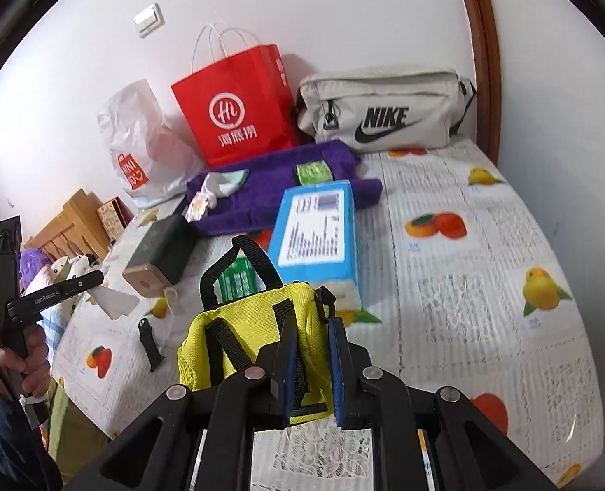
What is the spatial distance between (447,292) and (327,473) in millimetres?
208

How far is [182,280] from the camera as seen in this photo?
1.179 ft

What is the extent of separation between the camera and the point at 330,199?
0.294m

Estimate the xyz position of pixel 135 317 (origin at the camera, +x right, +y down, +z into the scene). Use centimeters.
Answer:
(-26.7, 10.9, 32.8)

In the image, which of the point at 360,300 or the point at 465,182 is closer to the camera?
the point at 360,300

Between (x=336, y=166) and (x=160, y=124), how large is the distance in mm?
450

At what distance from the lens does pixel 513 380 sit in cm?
14.1

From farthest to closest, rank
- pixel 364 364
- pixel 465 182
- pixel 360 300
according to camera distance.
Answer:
pixel 465 182
pixel 360 300
pixel 364 364

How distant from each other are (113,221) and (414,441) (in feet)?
3.811

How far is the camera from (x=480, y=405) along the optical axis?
140mm

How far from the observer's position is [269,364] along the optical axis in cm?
7.8

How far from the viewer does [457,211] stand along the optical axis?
0.307 meters

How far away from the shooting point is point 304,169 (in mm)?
441

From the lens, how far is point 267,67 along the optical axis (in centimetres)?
41.8

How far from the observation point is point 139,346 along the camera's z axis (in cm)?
28.4

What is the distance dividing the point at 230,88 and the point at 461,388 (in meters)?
0.605

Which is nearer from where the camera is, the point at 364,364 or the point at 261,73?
the point at 364,364

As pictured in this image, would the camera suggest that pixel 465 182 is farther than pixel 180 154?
No

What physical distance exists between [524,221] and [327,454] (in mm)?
378

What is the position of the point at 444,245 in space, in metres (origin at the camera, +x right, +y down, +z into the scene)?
(0.171, -0.002, 0.272)

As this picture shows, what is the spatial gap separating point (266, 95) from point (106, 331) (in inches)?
21.13

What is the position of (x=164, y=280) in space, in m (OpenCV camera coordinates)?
(-0.199, 0.048, 0.323)

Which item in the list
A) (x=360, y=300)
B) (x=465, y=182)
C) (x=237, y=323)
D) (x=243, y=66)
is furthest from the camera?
(x=243, y=66)
